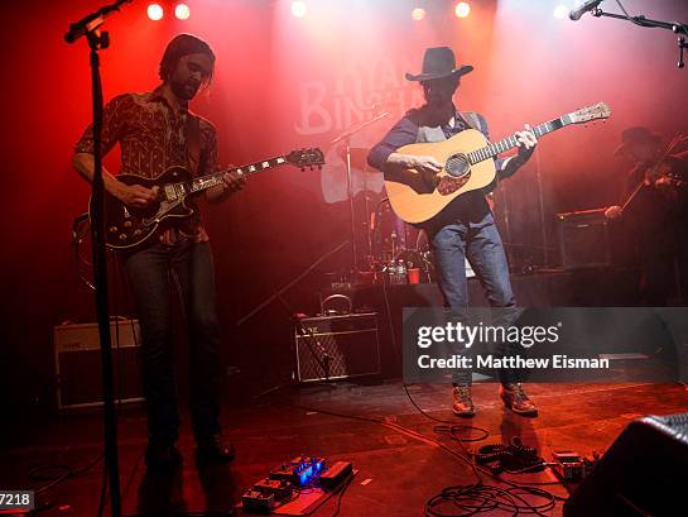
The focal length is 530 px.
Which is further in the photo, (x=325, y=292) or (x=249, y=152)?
(x=249, y=152)

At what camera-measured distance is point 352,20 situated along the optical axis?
7055 millimetres

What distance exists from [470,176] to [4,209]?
4986 millimetres

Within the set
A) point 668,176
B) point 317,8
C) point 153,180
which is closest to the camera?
point 153,180

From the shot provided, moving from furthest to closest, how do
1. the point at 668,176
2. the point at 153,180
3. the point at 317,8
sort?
the point at 317,8, the point at 668,176, the point at 153,180

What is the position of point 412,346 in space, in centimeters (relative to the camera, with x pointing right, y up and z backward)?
(68, -88, -526)

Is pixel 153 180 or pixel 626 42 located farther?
pixel 626 42

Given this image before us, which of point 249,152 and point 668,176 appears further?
point 249,152

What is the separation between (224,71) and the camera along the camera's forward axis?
6934mm

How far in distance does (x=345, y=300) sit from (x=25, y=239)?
3635mm

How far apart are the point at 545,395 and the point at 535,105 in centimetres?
500

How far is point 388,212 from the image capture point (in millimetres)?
6771

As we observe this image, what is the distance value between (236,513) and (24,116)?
5511 mm

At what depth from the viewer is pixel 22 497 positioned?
2.42 metres

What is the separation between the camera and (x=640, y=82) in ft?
24.4

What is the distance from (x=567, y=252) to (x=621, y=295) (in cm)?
73

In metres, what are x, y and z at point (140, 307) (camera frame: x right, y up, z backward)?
(-1.10, -0.27, -2.83)

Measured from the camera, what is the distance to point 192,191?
2993mm

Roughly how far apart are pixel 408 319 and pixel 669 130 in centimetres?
492

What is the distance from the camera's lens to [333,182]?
7327mm

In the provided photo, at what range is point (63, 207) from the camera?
6.07 m

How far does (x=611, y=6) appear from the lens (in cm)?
672

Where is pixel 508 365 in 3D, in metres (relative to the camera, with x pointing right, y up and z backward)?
(1.11, -0.73, -3.60)
